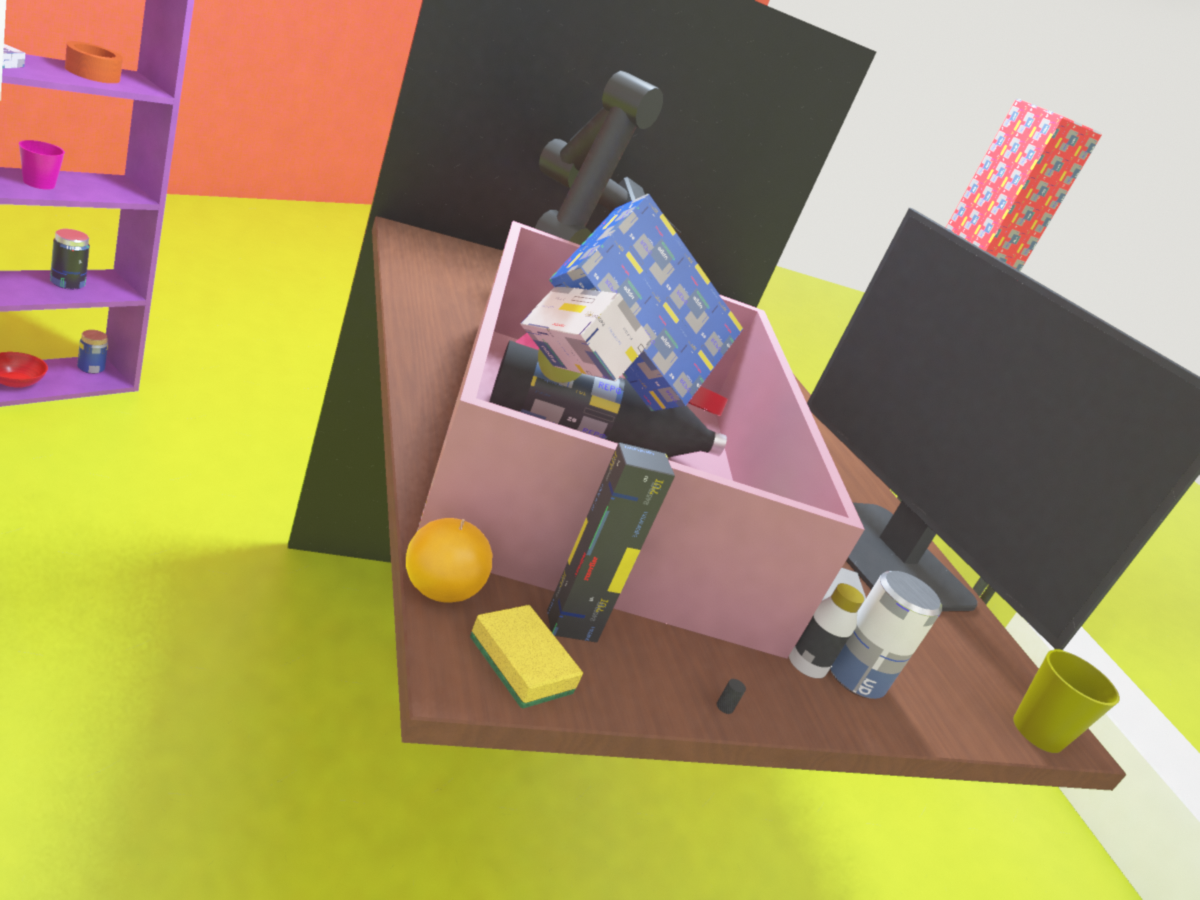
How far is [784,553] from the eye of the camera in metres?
0.90

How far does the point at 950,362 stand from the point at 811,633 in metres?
0.44

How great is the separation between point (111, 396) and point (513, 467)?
180.4 centimetres

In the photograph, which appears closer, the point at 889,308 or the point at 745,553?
the point at 745,553

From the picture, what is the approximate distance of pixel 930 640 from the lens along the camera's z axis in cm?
109.8

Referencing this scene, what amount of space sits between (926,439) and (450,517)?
649mm

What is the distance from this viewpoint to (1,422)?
2.04m

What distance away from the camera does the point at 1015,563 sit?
107.1 centimetres

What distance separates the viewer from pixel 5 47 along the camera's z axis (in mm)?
1787

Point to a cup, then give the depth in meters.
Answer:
(1060,704), 0.957 meters

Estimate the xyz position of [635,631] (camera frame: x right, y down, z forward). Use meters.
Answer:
(0.035, 0.178, 0.912)

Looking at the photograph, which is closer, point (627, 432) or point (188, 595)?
point (627, 432)

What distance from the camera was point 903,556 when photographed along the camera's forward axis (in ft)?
4.02

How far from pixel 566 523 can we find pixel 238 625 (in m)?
1.15

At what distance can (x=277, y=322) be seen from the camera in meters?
2.90

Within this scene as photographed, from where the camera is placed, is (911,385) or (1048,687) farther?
(911,385)

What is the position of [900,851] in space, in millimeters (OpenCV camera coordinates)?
(614, 820, 1901)

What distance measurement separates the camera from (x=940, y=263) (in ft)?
3.94
